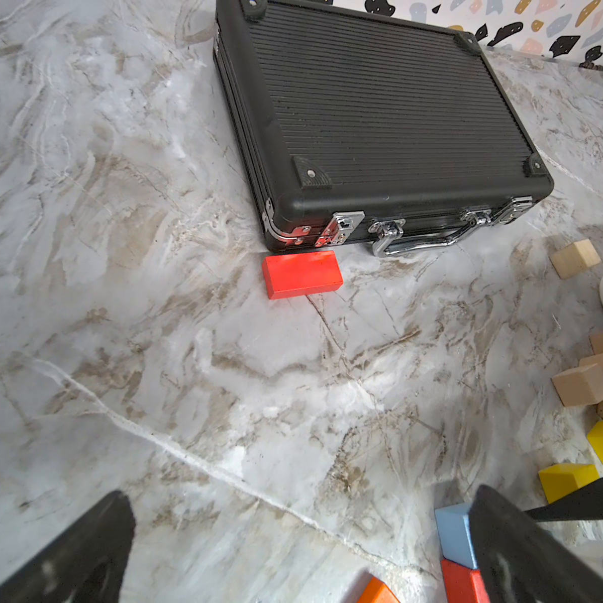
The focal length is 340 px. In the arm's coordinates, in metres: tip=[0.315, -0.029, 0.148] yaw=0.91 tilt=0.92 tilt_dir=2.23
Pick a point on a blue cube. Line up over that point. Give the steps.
Blue cube: pixel (452, 516)
Spot straight below the gripper: (234, 487)
Error right in the picture ≈ 0.150 m
Error up in the picture ≈ -0.019 m
Picture right, in the arm's axes = (cos(yaw), sin(yaw)) = (cos(0.91), sin(0.91)) = (0.614, 0.790)
Picture up, in the arm's axes = (-sin(yaw), cos(yaw)) = (-0.790, 0.614)
Move = error right × picture right + error up × picture up = 0.150 × (0.614, 0.790) + (-0.019) × (-0.790, 0.614) = (0.107, 0.107) m
New position = tip + move = (0.315, -0.029) + (0.107, 0.107) = (0.422, 0.078) m
Length of the move = √(0.107² + 0.107²) = 0.151 m
Lined up already (within 0.02 m)? 0.151 ≥ 0.02, so no
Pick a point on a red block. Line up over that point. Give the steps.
Red block: pixel (301, 273)
Spot straight below the gripper: (234, 487)
Error right in the picture ≈ 0.040 m
Error up in the picture ≈ 0.143 m
Picture right, in the arm's axes = (cos(yaw), sin(yaw)) = (cos(0.91), sin(0.91)) = (0.614, 0.790)
Picture up, in the arm's axes = (-sin(yaw), cos(yaw)) = (-0.790, 0.614)
Move = error right × picture right + error up × picture up = 0.040 × (0.614, 0.790) + 0.143 × (-0.790, 0.614) = (-0.088, 0.119) m
New position = tip + move = (0.315, -0.029) + (-0.088, 0.119) = (0.227, 0.090) m
Length of the move = √((-0.088)² + 0.119²) = 0.148 m
Lined up already (within 0.02 m)? 0.148 ≥ 0.02, so no
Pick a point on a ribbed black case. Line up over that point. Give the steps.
Ribbed black case: pixel (378, 126)
Spot straight below the gripper: (234, 487)
Error right in the picture ≈ 0.091 m
Error up in the picture ≈ 0.253 m
Picture right, in the arm's axes = (cos(yaw), sin(yaw)) = (cos(0.91), sin(0.91)) = (0.614, 0.790)
Picture up, in the arm's axes = (-sin(yaw), cos(yaw)) = (-0.790, 0.614)
Move = error right × picture right + error up × picture up = 0.091 × (0.614, 0.790) + 0.253 × (-0.790, 0.614) = (-0.144, 0.227) m
New position = tip + move = (0.315, -0.029) + (-0.144, 0.227) = (0.171, 0.198) m
Length of the move = √((-0.144)² + 0.227²) = 0.269 m
Lined up already (within 0.02 m)? 0.269 ≥ 0.02, so no
